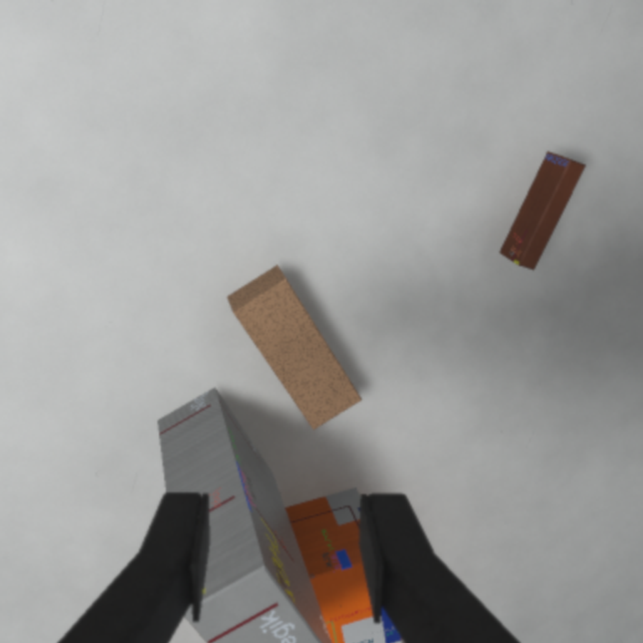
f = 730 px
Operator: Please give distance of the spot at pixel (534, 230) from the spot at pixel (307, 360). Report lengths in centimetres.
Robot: about 12.7 centimeters
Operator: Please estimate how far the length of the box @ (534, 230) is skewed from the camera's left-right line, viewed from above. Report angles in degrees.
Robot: about 68 deg
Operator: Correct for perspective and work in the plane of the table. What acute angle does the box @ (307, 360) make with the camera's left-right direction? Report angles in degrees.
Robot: about 62 deg
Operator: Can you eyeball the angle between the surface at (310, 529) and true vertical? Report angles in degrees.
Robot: about 0 deg
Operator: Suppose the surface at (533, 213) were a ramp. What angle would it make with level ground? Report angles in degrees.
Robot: about 89 deg
